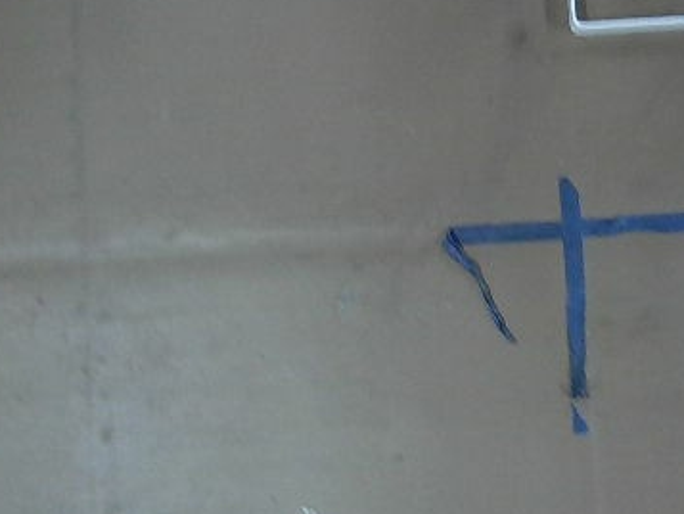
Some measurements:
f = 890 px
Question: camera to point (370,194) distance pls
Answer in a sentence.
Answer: Point (370,194) sits about 0.462m away.

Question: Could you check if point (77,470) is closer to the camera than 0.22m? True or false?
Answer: false

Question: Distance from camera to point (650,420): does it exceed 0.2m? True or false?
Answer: true

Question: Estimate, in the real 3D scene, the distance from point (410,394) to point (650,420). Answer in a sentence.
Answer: They're about 0.122m apart.

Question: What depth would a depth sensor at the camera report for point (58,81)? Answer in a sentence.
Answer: Point (58,81) sits about 0.488m away.

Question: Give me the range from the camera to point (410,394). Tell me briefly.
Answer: 0.457m from the camera.

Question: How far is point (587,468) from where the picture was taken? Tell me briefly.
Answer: 0.443m, roughly.

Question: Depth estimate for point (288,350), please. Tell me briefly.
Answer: 0.467m, roughly.

